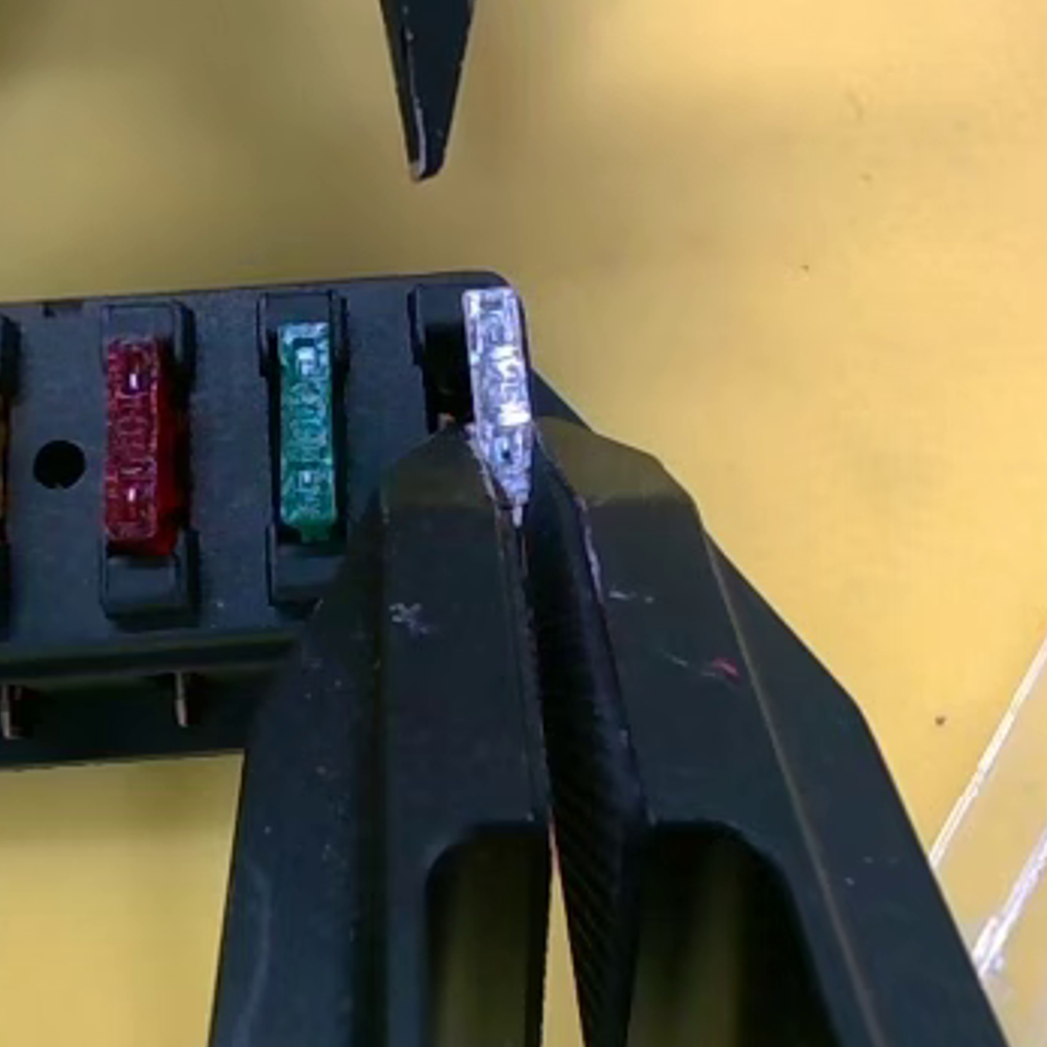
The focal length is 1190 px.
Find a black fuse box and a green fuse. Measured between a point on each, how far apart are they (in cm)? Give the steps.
Black fuse box: pixel (58, 647), depth ≈ 11.5 cm
Green fuse: pixel (309, 454), depth ≈ 11.6 cm
Gap across the image ≈ 3.1 cm
Depth gap = 11.6 - 11.5 = 0.1 cm
Straight-line distance = sqrt(gap across the image^2 + depth gap^2) = sqrt(3.1^2 + 0.1^2) = 3.1 cm
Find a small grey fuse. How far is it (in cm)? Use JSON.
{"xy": [496, 333], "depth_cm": 11.3}
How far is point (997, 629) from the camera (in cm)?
14.1
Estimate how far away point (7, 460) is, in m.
0.122
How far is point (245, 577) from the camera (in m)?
0.116
